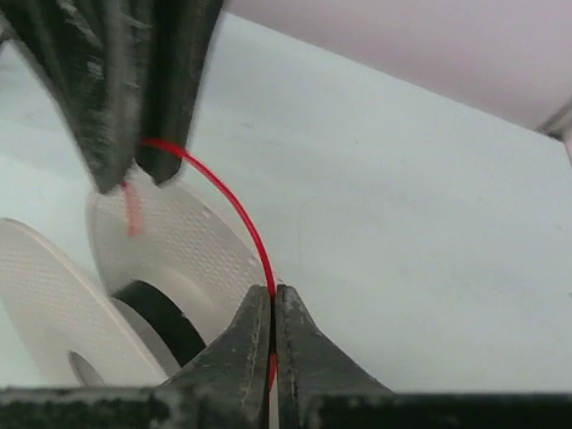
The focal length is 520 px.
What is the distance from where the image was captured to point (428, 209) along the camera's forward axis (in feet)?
1.891

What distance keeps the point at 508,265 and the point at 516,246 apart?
0.120 feet

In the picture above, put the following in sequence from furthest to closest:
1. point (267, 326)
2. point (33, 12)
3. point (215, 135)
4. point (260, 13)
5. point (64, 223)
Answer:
1. point (260, 13)
2. point (215, 135)
3. point (64, 223)
4. point (33, 12)
5. point (267, 326)

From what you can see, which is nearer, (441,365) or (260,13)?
(441,365)

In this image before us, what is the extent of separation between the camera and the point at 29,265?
8.73 inches

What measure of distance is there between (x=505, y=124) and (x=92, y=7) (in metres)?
0.709

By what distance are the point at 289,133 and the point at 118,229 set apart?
0.297 m

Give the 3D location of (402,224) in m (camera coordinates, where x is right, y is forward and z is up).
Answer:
(0.121, 0.549, -0.011)

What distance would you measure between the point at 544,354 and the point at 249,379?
0.533 m

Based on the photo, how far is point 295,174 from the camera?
530 millimetres

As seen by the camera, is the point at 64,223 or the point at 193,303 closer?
the point at 193,303

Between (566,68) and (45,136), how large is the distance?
2.220ft

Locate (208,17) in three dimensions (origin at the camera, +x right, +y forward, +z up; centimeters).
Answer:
(-2.0, 13.4, 5.0)

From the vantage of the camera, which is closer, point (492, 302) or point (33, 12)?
point (33, 12)

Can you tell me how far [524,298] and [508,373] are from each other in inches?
3.92

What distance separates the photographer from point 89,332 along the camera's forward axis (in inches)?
8.21

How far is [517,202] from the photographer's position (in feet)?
2.124

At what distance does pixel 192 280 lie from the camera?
26.3 centimetres

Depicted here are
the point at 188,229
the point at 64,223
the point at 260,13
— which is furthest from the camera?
the point at 260,13

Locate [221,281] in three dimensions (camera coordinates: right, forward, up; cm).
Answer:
(-3.0, 24.5, -3.2)

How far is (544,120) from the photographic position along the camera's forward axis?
81.1 cm

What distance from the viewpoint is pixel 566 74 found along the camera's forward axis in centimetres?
74.4

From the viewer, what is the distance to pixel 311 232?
0.497 m
